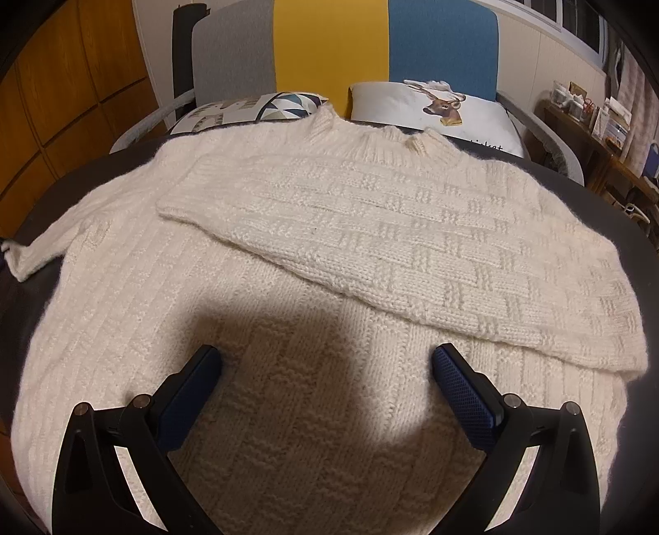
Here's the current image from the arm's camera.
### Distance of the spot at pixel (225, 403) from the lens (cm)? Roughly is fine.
Approximately 9cm.

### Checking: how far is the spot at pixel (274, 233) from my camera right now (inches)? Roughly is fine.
Approximately 6in.

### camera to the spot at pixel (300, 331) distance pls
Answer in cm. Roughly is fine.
Approximately 11cm.

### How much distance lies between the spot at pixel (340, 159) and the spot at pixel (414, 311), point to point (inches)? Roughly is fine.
Approximately 5in.

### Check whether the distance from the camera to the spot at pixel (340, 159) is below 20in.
Yep.

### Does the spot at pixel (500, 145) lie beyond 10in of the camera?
Yep.

